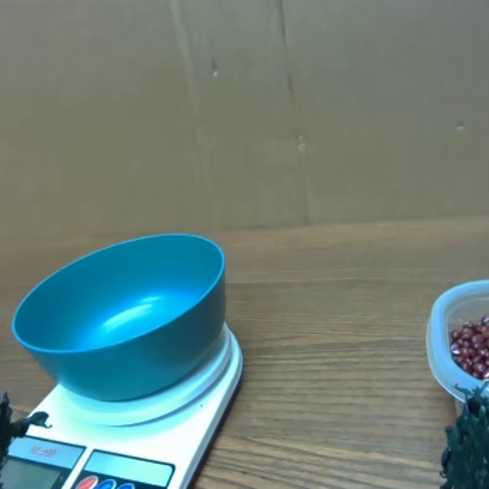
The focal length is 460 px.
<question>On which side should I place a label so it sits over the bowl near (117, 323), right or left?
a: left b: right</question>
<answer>a: left</answer>
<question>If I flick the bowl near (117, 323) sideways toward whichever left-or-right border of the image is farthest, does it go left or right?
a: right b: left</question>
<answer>a: right</answer>
